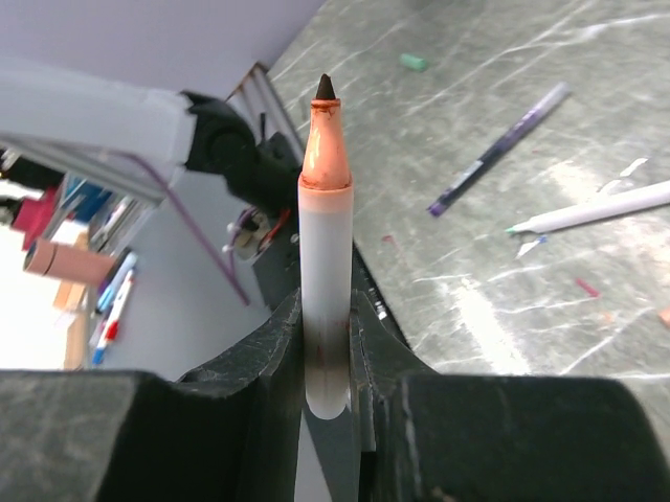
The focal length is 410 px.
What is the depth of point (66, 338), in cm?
212.7
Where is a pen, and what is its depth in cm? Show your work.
Location: (559, 93)
Edges: (430, 213), (567, 86)
Span in the image = sqrt((567 - 430)**2 + (213 - 86)**2) = 187 px
Physical span ~ 14.3 cm
Depth = focal length * physical span / span in the image = 410 * 14.3 / 187 = 31.4 cm
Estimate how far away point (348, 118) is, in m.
0.482
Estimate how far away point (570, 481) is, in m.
0.029
